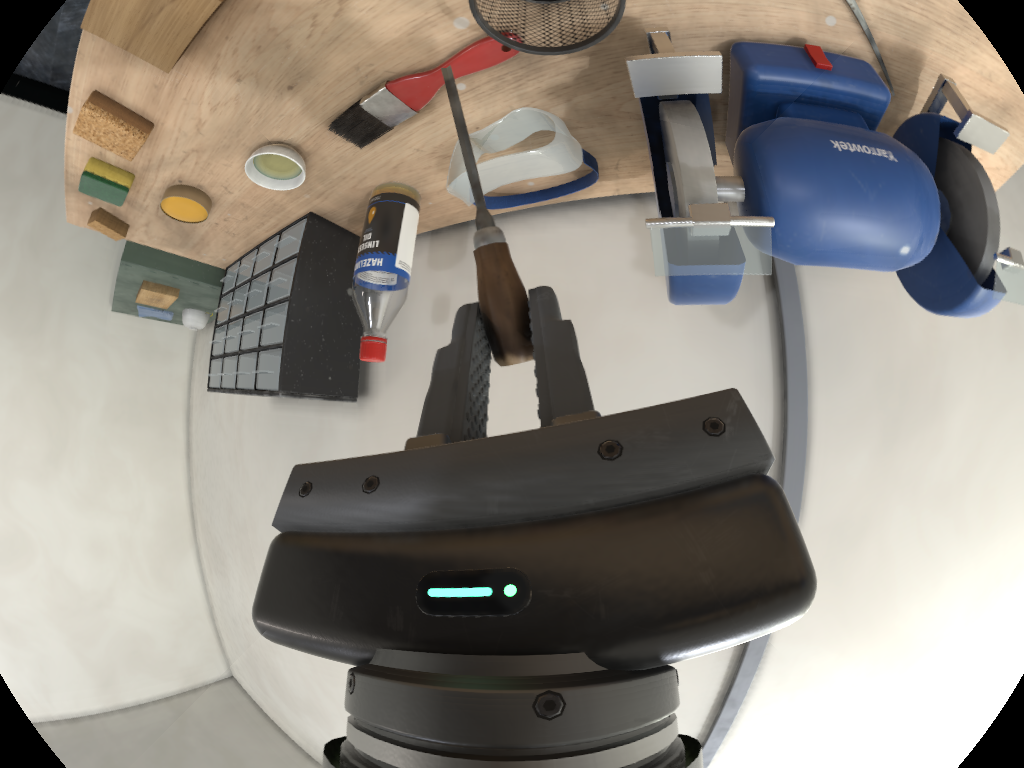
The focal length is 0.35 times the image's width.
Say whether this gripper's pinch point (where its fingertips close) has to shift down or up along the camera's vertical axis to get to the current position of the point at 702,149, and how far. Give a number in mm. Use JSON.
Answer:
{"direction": "up", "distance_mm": 112}

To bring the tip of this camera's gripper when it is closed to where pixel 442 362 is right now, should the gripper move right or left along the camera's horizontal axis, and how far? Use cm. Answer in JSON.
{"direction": "left", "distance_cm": 2.2}

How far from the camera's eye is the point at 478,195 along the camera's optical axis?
0.14 metres

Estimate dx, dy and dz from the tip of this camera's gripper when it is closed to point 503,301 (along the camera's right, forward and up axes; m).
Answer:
(-0.002, -0.016, 0.002)

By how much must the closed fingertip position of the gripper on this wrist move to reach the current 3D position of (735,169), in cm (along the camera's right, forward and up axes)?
(18.8, 6.5, 14.9)

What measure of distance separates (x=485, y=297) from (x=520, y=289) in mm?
14

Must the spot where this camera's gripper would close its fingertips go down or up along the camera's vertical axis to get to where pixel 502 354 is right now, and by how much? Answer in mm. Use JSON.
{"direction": "down", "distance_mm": 19}

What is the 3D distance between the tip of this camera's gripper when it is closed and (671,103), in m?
0.20

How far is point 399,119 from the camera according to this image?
0.918 feet

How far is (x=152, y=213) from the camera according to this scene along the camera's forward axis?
0.34 metres

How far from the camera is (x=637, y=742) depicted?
28 mm

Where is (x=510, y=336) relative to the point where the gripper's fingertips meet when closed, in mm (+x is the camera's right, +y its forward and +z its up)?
(1, -14, -12)

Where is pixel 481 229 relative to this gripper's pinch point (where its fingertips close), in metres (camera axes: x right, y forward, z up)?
(-0.011, -0.015, 0.033)

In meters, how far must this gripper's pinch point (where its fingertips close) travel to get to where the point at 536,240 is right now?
0.39

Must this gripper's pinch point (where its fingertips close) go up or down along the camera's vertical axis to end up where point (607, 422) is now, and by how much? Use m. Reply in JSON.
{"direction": "down", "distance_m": 0.038}

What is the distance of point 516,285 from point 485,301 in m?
0.01

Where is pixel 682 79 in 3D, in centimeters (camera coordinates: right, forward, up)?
(10.5, 14.3, 18.7)

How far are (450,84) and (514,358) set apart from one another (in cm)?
14.2

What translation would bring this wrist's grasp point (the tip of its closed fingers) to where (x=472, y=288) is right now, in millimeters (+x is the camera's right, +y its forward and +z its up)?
(-60, 380, 117)

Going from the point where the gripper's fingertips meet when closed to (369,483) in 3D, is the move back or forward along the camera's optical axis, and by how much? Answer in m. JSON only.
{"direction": "back", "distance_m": 0.081}
